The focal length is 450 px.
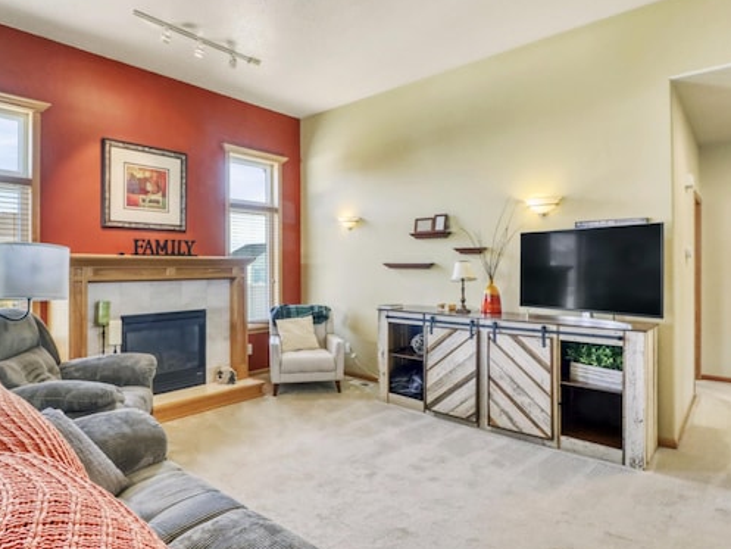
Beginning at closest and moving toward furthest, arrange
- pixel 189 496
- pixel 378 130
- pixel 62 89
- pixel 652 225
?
pixel 189 496, pixel 652 225, pixel 62 89, pixel 378 130

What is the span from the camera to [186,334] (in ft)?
14.6

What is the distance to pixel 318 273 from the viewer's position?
572 centimetres

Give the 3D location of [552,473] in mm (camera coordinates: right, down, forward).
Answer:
(1181, 1260, 2929)

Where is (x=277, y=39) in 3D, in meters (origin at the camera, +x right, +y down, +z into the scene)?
(-0.74, -1.98, 3.77)

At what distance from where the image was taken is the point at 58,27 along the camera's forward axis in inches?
138

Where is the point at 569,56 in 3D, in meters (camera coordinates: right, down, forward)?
(1.67, -1.78, 3.75)

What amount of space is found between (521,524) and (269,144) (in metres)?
4.71

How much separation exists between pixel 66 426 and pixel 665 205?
3779mm

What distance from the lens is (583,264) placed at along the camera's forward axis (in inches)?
138

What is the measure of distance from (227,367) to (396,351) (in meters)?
1.75

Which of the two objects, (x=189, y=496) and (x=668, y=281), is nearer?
(x=189, y=496)

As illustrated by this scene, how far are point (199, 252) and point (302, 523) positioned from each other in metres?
3.27

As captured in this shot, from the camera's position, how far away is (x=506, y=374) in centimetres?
357

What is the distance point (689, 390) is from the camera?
4119mm

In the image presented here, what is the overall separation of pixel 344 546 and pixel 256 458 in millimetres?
1150

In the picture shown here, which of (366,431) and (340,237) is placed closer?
(366,431)

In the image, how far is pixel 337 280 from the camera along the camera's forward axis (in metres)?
5.52

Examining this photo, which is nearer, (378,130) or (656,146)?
(656,146)

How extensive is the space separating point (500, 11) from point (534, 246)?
1.82 meters

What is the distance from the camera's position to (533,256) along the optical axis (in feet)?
12.5

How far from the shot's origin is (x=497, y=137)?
4.20 meters

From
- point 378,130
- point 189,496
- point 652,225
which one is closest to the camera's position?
point 189,496
